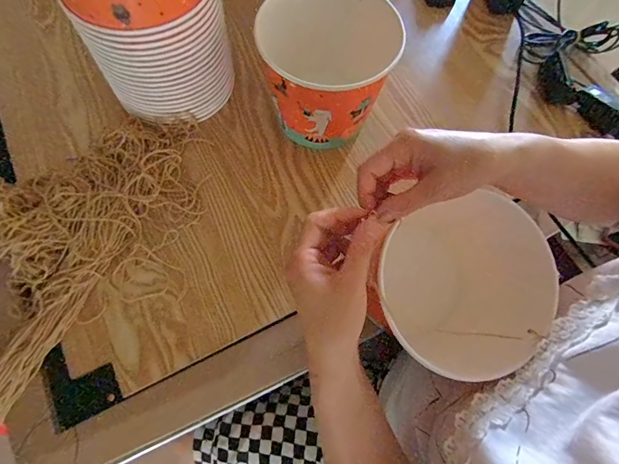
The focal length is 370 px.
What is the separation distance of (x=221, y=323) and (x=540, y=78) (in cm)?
56.3

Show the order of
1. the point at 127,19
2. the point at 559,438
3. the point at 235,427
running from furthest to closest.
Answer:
the point at 235,427 > the point at 127,19 > the point at 559,438

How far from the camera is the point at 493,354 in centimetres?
32.3

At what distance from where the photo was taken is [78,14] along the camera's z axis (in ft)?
1.172

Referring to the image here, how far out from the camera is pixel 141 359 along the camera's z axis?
39.4 centimetres

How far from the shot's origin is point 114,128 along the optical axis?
47.4cm

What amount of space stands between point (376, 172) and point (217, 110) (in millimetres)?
298

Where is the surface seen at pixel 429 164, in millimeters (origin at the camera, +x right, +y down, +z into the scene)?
(94, -53, 289)

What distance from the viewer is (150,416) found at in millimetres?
382

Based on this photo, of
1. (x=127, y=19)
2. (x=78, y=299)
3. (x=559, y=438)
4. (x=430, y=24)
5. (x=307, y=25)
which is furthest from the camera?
(x=430, y=24)

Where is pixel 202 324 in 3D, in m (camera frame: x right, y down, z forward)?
(-0.120, 0.103, 0.411)

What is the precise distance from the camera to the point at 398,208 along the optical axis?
0.992 feet

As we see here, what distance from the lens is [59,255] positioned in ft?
1.329

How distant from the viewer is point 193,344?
40.2cm

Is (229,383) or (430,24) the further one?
(430,24)

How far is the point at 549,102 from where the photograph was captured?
54.4 centimetres

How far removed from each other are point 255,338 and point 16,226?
285mm

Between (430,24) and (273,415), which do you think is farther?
(430,24)

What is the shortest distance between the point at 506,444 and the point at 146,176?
44.0 centimetres

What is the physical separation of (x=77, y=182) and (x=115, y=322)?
0.173 meters

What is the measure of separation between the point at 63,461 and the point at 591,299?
508mm

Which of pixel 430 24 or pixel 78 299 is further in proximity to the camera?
pixel 430 24

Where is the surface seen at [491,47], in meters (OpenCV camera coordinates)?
(0.289, -0.293, 0.583)
